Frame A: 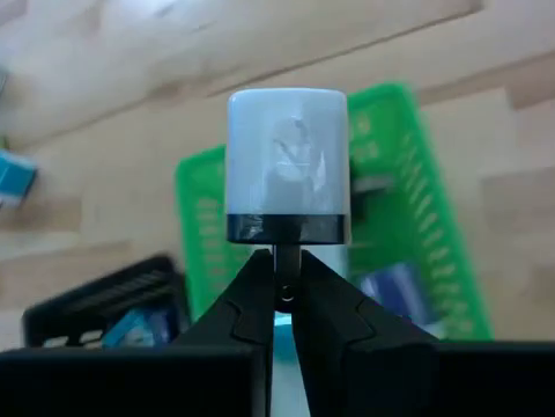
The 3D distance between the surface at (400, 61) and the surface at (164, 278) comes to 172 mm.
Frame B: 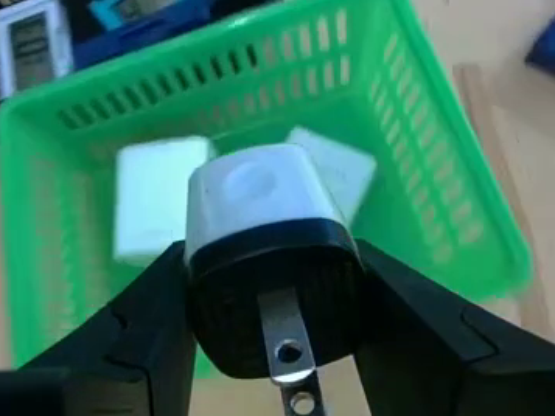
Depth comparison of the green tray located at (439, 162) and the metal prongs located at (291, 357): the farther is the green tray.
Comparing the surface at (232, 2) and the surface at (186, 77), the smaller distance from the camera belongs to the surface at (186, 77).
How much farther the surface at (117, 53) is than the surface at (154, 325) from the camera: 137 mm.
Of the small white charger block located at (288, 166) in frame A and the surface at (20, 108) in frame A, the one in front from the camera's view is the small white charger block located at (288, 166) in frame A.
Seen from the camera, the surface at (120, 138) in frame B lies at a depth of 208 mm.
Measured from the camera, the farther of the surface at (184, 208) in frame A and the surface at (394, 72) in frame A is the surface at (394, 72) in frame A.
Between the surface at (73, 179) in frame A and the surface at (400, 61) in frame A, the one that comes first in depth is the surface at (400, 61) in frame A.
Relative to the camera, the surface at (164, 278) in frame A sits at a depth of 189 mm.
